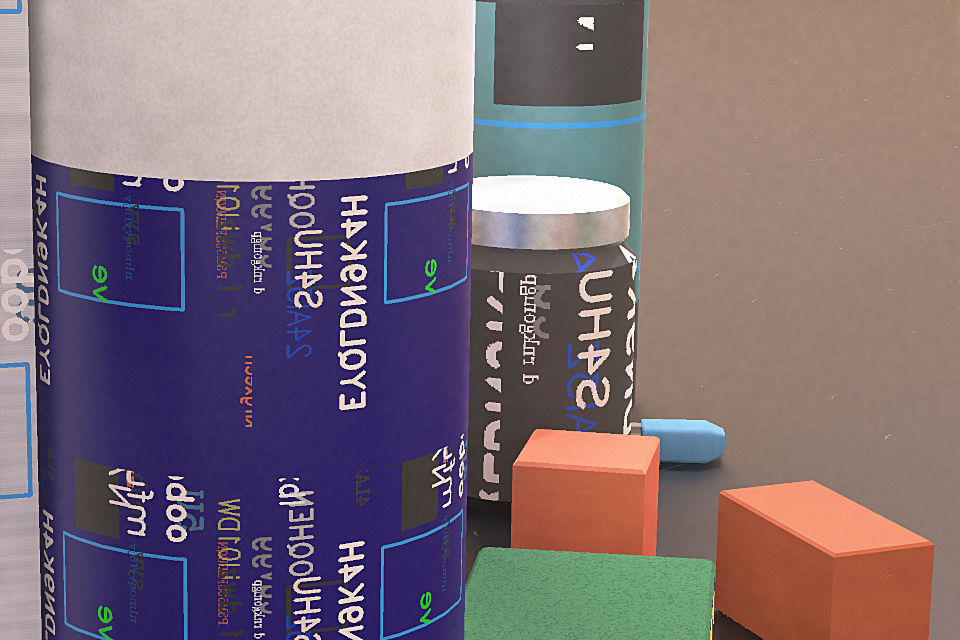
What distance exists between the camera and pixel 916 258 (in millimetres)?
1184

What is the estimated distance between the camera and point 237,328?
1.457ft

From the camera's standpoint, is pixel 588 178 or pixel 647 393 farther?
pixel 647 393

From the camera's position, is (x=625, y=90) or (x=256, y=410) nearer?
(x=256, y=410)

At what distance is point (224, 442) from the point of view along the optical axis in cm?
44.9

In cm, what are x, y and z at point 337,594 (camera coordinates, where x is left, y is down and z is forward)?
(2.7, 5.2, 46.0)

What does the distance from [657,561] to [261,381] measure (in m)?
0.204

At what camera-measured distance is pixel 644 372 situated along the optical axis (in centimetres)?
94.8

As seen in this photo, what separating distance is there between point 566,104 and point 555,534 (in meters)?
0.205

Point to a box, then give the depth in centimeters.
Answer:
(819,567), 62.6 centimeters

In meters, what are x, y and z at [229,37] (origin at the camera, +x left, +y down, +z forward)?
(0.045, -0.050, 0.432)

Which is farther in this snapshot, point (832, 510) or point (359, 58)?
point (832, 510)

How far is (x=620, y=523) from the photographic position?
0.685 meters

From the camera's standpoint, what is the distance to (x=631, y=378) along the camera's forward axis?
2.543ft

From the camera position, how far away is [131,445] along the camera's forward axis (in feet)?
1.487

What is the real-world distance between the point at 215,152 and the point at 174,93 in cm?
1.3

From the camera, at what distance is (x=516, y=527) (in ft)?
2.266

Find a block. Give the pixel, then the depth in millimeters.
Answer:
(586, 493), 685 millimeters

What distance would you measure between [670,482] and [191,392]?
0.375 m
